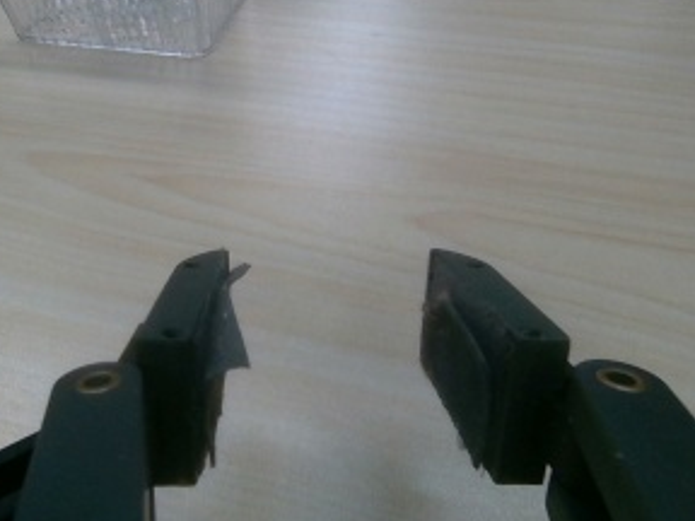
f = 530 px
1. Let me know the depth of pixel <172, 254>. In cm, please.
16.8 cm
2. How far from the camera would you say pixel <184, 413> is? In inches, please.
2.8 in
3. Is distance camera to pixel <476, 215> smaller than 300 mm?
yes
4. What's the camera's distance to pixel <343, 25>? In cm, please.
25.7 cm
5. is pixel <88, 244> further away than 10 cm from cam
yes
